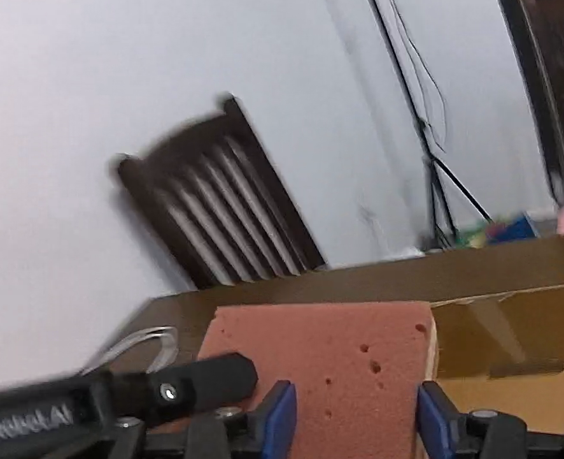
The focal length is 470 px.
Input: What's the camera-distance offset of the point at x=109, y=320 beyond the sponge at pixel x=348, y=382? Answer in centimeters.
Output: 58.7
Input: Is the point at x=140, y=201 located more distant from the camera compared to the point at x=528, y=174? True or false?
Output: false
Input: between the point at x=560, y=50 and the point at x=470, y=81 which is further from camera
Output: point at x=470, y=81
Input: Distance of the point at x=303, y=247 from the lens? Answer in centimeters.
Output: 109.6
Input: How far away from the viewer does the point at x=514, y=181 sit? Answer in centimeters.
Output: 166.7
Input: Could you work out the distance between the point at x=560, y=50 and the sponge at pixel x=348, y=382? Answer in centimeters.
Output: 100.5
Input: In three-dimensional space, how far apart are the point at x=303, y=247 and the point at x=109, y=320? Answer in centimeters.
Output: 50.3
